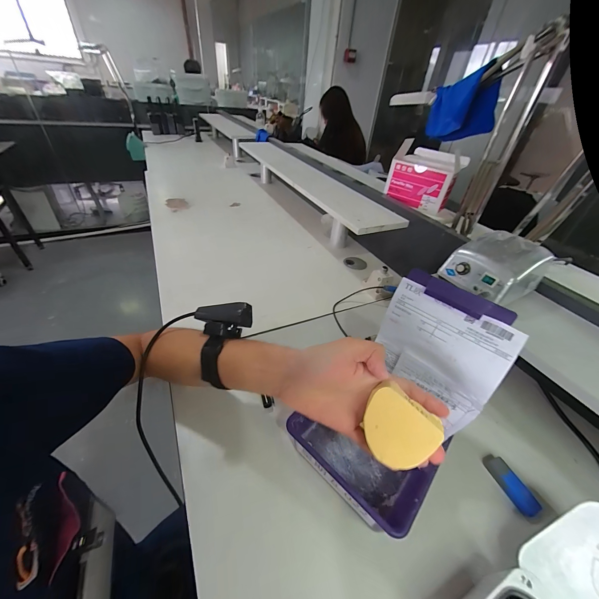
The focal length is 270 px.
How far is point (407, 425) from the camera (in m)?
0.24
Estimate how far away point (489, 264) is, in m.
0.38
